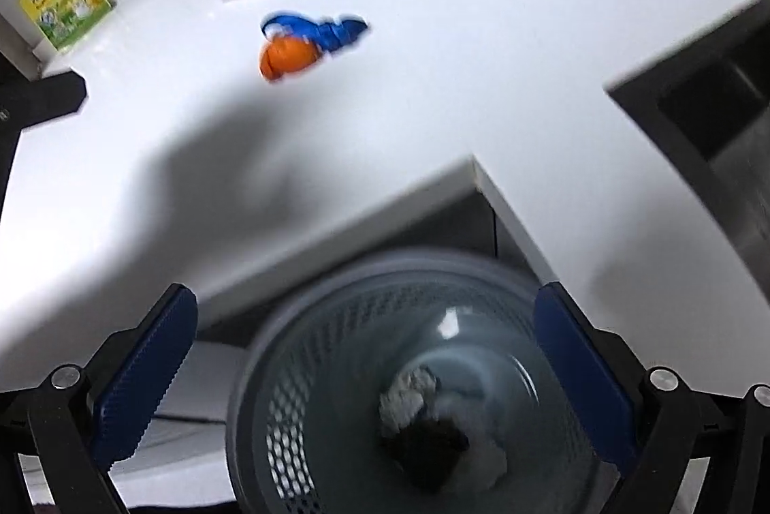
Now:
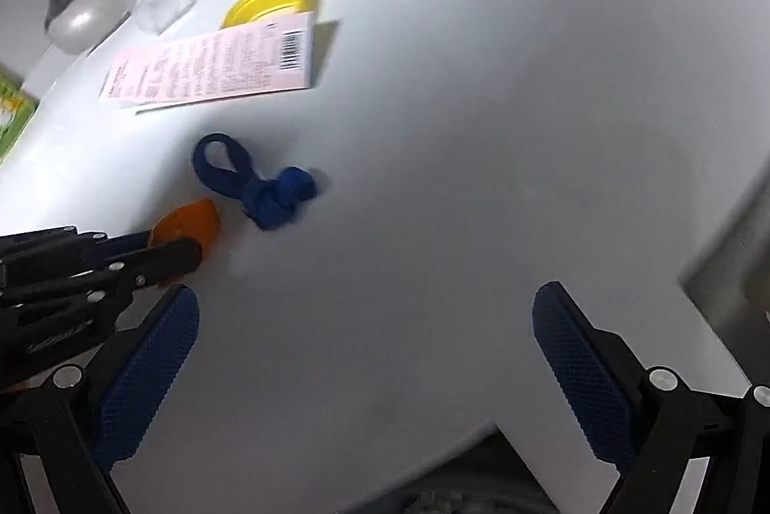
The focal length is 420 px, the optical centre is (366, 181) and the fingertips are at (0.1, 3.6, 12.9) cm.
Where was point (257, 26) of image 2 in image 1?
out of view
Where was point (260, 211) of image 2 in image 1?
[323, 39]
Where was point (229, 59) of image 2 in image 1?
out of view
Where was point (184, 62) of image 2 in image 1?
out of view
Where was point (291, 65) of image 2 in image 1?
out of view
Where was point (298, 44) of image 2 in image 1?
out of view
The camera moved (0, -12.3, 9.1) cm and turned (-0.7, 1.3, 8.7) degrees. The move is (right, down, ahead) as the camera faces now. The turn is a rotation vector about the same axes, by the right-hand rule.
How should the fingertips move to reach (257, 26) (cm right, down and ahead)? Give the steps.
In image 1: out of view, so can't triangulate
Depth by eye ≈ 26.8 cm
Right of the camera ≈ -7.5 cm
Down from the camera ≈ -10.7 cm
Offset = (right, down, depth) - fingertips = (-7.5, -10.7, 26.8) - (0.1, 3.6, 12.9) = (-7.6, -14.3, 13.9) cm
Is that point where the fingertips would close? no
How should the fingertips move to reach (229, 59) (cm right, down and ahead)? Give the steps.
In image 1: out of view, so can't triangulate
Depth by eye ≈ 27.2 cm
Right of the camera ≈ -9.5 cm
Down from the camera ≈ -8.4 cm
Offset = (right, down, depth) - fingertips = (-9.5, -8.4, 27.2) - (0.1, 3.6, 12.9) = (-9.6, -12.0, 14.3) cm
Is that point where the fingertips would close? no
